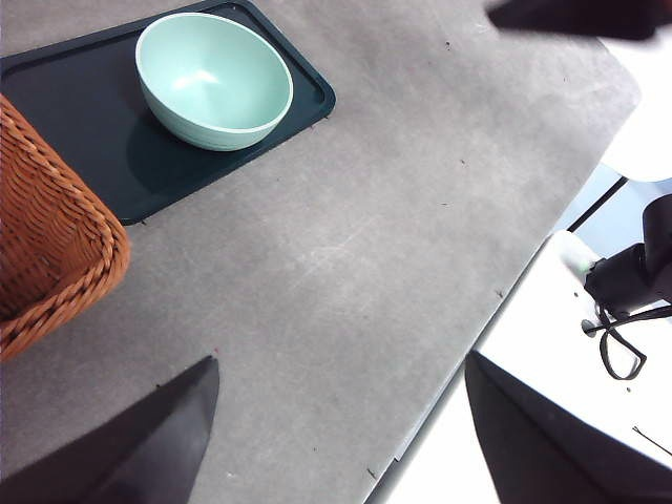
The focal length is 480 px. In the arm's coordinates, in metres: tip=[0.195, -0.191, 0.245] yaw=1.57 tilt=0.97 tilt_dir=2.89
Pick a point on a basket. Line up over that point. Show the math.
Basket: pixel (64, 244)
Where the gripper would land: (223, 481)
Gap right in the picture: about -0.120 m
Gap up in the picture: about 0.123 m
Picture right, in the arm's axes = (cos(yaw), sin(yaw)) = (cos(1.57), sin(1.57)) = (0.001, 1.000)
Picture up, in the arm's axes = (-sin(yaw), cos(yaw)) = (-1.000, 0.001)
Move = gap right * picture right + gap up * picture up = -0.120 * (0.001, 1.000) + 0.123 * (-1.000, 0.001) = (-0.123, -0.120) m
New position = tip + move = (0.195, -0.191) + (-0.123, -0.120) = (0.072, -0.311) m
Distance to move = sqrt((-0.123)^2 + (-0.120)^2) = 0.172 m
Lined up before moving (within 0.02 m)? 0.172 >= 0.02, so no
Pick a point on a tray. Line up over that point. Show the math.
Tray: pixel (76, 88)
Where the gripper would land: (223, 481)
Gap right in the picture: about -0.156 m
Gap up in the picture: about 0.274 m
Picture right, in the arm's axes = (cos(yaw), sin(yaw)) = (cos(1.57), sin(1.57)) = (0.001, 1.000)
Picture up, in the arm's axes = (-sin(yaw), cos(yaw)) = (-1.000, 0.001)
Move = gap right * picture right + gap up * picture up = -0.156 * (0.001, 1.000) + 0.274 * (-1.000, 0.001) = (-0.274, -0.156) m
New position = tip + move = (0.195, -0.191) + (-0.274, -0.156) = (-0.079, -0.347) m
Distance to move = sqrt((-0.274)^2 + (-0.156)^2) = 0.315 m
Lined up before moving (within 0.02 m)? 0.315 >= 0.02, so no
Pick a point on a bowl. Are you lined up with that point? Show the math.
Bowl: pixel (215, 83)
Where the gripper would land: (223, 481)
Gap right in the picture: about -0.054 m
Gap up in the picture: about 0.324 m
Picture right, in the arm's axes = (cos(yaw), sin(yaw)) = (cos(1.57), sin(1.57)) = (0.001, 1.000)
Picture up, in the arm's axes = (-sin(yaw), cos(yaw)) = (-1.000, 0.001)
Move = gap right * picture right + gap up * picture up = -0.054 * (0.001, 1.000) + 0.324 * (-1.000, 0.001) = (-0.324, -0.054) m
New position = tip + move = (0.195, -0.191) + (-0.324, -0.054) = (-0.129, -0.245) m
Distance to move = sqrt((-0.324)^2 + (-0.054)^2) = 0.328 m
Lined up (within 0.02 m)? 0.328 >= 0.02, so no
